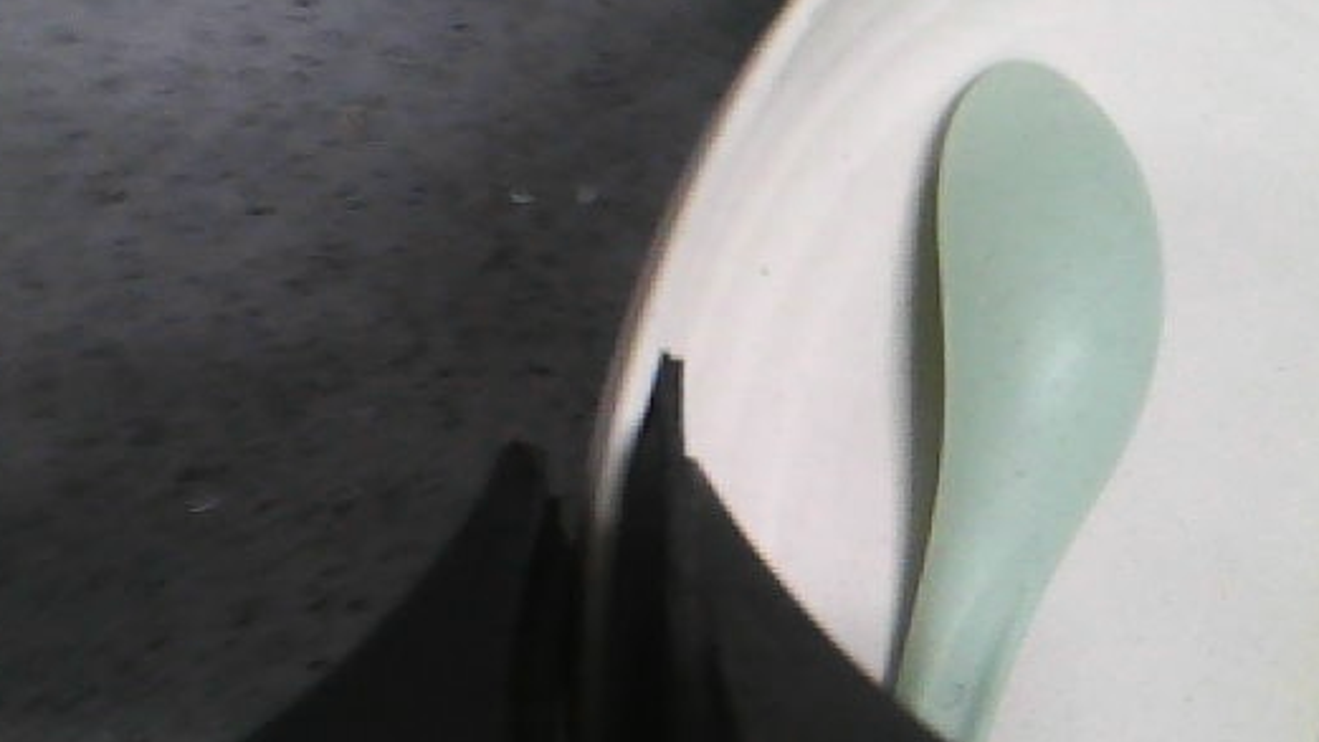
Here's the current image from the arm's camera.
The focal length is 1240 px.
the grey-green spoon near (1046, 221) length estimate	8.5 cm
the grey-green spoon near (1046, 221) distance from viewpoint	18.2 cm
